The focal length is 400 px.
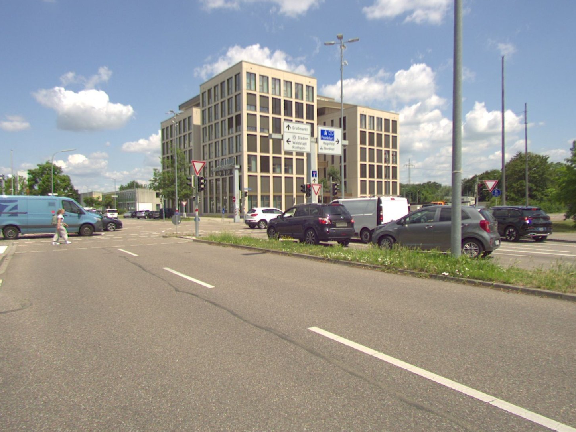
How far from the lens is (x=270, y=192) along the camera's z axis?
72.6 metres

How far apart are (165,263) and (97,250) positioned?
21.2 ft

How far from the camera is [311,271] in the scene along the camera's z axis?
915 cm

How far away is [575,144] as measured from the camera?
36268mm

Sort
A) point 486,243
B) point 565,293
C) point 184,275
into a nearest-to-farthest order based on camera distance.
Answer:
point 565,293, point 184,275, point 486,243

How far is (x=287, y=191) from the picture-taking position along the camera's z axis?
75.5 m

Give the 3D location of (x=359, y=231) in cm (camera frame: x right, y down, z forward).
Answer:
(298, 65, 1678)

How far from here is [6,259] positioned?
13089 millimetres

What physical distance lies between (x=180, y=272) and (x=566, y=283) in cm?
766

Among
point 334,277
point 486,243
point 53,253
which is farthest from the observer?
point 53,253

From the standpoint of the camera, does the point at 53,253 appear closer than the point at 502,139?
Yes

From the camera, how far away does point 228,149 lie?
73.6 meters

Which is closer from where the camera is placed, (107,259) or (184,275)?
(184,275)

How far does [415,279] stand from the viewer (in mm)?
7752

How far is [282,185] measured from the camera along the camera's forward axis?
74.4 meters

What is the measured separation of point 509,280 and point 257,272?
5112 mm

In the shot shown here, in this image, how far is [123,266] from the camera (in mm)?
10736

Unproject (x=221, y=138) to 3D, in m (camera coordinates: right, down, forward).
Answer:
(-12.74, -14.43, 75.69)

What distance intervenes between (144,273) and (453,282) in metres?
6.85

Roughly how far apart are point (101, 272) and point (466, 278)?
8178 millimetres

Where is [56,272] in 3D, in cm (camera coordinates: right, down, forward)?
(-576, 136, 977)

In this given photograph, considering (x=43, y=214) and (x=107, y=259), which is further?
(x=43, y=214)

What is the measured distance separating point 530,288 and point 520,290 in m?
0.21
